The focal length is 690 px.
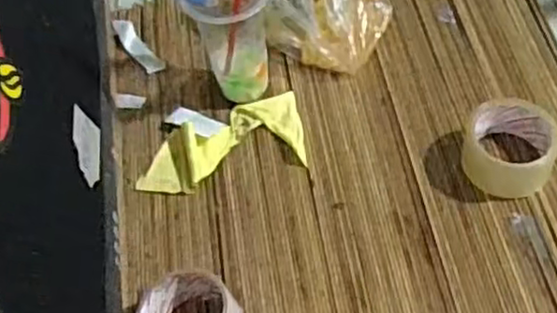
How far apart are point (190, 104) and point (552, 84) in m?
0.420

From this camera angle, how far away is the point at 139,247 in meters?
0.706

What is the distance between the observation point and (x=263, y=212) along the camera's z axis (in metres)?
0.719

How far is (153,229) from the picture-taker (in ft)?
2.354

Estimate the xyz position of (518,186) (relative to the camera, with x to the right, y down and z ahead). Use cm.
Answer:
(24.5, 3.0, 69.2)

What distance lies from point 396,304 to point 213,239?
194mm

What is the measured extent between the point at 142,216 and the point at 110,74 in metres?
0.208

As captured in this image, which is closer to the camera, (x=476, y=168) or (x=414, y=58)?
(x=476, y=168)

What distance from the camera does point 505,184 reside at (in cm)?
69.6

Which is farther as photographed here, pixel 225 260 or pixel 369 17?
pixel 369 17

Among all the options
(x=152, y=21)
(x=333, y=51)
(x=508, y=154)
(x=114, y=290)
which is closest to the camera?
(x=114, y=290)

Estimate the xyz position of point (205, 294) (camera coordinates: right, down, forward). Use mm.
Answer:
(-68, 129, 655)

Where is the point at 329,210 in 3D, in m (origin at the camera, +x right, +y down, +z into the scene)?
(0.053, 0.055, 0.709)

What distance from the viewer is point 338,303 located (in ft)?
2.125

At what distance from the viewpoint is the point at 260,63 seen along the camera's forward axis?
770 mm

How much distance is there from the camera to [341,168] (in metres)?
0.736

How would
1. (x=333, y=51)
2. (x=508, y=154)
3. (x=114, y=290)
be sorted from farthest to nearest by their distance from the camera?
(x=333, y=51) → (x=508, y=154) → (x=114, y=290)

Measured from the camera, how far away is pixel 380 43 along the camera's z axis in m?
0.834

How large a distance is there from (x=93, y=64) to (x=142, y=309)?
0.948 feet

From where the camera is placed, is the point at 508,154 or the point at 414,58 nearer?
the point at 508,154

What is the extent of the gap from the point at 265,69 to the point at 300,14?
7.3 centimetres

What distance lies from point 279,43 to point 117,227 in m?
0.292

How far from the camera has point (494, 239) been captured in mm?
666
